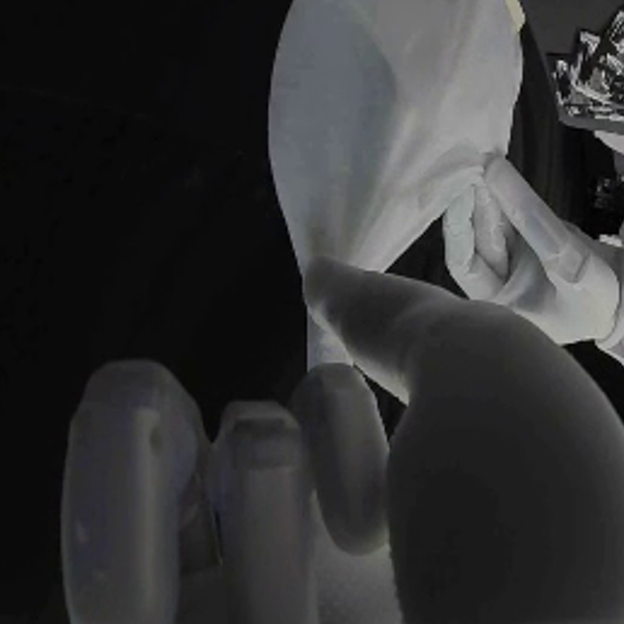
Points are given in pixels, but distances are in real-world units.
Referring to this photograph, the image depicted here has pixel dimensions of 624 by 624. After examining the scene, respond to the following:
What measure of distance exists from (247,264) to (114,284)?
7.83 inches

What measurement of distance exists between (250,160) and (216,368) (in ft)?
0.85

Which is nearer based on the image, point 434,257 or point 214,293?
point 214,293

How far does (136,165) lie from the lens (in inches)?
15.29

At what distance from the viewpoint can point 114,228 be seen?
38.8cm

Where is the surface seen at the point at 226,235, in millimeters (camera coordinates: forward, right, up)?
(483, -129, 91)

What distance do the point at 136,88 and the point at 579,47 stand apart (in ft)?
2.06

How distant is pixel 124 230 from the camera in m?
0.40

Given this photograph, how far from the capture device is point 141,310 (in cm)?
42.8

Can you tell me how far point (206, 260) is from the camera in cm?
47.3

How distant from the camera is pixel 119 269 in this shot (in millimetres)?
401

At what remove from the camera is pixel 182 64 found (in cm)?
39.0

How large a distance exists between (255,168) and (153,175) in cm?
15.0

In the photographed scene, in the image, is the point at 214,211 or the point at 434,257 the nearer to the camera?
the point at 214,211

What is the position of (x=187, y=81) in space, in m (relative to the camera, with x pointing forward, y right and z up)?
(0.400, -0.176, 0.248)

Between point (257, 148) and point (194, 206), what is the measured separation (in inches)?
4.61

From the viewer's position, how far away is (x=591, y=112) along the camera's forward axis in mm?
439

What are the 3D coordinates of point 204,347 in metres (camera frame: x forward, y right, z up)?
(0.496, -0.167, -0.039)

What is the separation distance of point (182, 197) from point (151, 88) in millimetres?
124

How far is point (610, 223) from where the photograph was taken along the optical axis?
1852 mm
